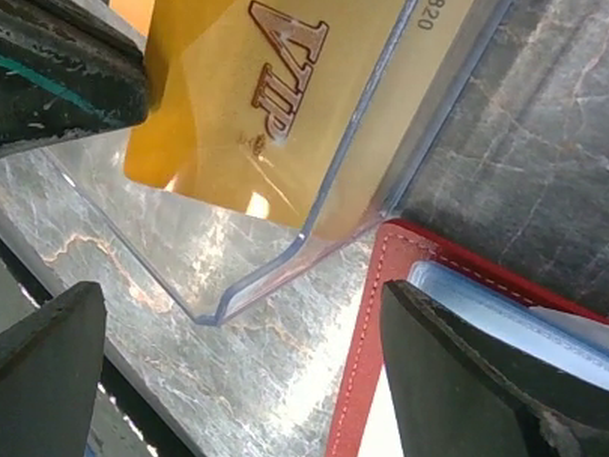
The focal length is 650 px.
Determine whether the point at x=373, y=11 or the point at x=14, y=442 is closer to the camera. The point at x=14, y=442.
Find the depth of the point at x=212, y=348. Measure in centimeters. Approximately 24.4 cm.
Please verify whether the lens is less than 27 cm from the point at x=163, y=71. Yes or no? Yes.
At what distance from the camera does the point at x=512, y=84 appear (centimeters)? Approximately 13.9 cm.
